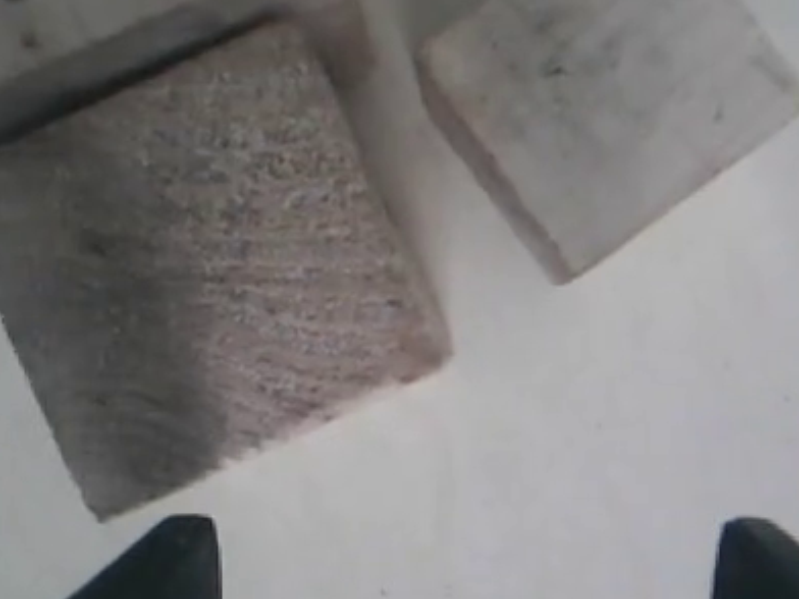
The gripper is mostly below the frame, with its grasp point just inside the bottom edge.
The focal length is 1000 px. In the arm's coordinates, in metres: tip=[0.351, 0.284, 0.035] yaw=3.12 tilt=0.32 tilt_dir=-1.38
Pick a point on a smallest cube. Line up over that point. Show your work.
Smallest cube: at (610, 76)
Where the gripper would land: (476, 484)
Offset right in the image: about 0.018 m
Offset up in the image: about 0.061 m
Image right, in the arm's axes = (cos(yaw), sin(yaw)) = (cos(3.12), sin(3.12)) = (-1.000, 0.022)
Image up, in the arm's axes = (-sin(yaw), cos(yaw)) = (-0.022, -1.000)
Move = offset right * image right + offset up * image up = 0.018 * (-1.000, 0.022) + 0.061 * (-0.022, -1.000) = (-0.019, -0.061) m
New position = tip + move = (0.351, 0.284) + (-0.019, -0.061) = (0.332, 0.223) m
Length of the move = sqrt((-0.019)^2 + (-0.061)^2) = 0.064 m
Lined up already (within 0.02 m)? 0.064 >= 0.02, so no
